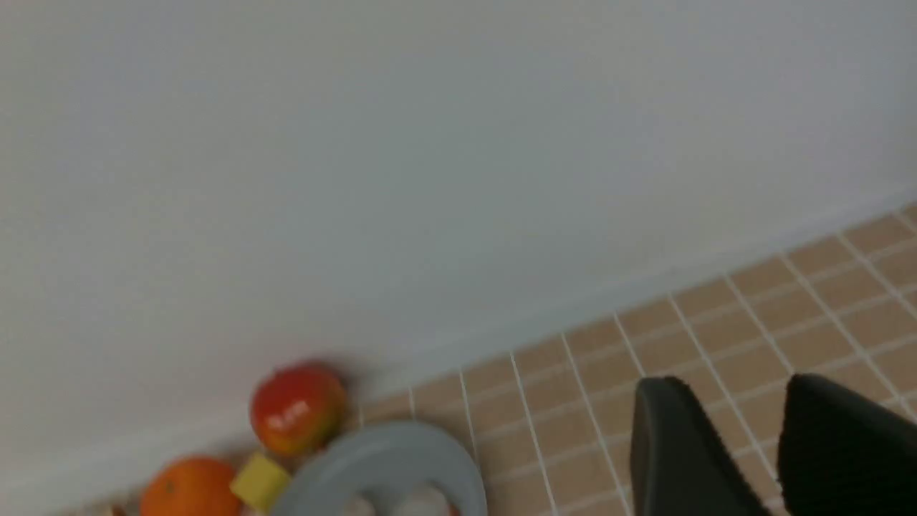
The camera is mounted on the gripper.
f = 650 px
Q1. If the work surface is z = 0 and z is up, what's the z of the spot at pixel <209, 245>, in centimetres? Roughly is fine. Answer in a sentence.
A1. Relative to the work surface, the height of the spot at pixel <209, 245> is 20 cm.

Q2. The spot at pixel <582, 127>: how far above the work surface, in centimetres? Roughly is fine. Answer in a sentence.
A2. The spot at pixel <582, 127> is 18 cm above the work surface.

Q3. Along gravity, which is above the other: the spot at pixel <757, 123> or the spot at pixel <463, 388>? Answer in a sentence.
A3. The one that's higher is the spot at pixel <757, 123>.

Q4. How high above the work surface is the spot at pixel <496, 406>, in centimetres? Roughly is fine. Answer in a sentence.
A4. Relative to the work surface, the height of the spot at pixel <496, 406> is 0 cm.

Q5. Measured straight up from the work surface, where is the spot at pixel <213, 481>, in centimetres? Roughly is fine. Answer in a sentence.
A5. The spot at pixel <213, 481> is 5 cm above the work surface.

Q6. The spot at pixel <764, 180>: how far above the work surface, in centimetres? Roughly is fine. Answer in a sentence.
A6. The spot at pixel <764, 180> is 7 cm above the work surface.

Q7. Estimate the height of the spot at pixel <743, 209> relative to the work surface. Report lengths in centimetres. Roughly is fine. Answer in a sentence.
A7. The spot at pixel <743, 209> is 4 cm above the work surface.

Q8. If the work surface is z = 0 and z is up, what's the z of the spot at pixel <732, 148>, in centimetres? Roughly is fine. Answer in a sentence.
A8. Relative to the work surface, the height of the spot at pixel <732, 148> is 11 cm.

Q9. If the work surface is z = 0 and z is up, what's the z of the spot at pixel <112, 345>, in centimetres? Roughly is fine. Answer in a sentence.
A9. The spot at pixel <112, 345> is 14 cm above the work surface.

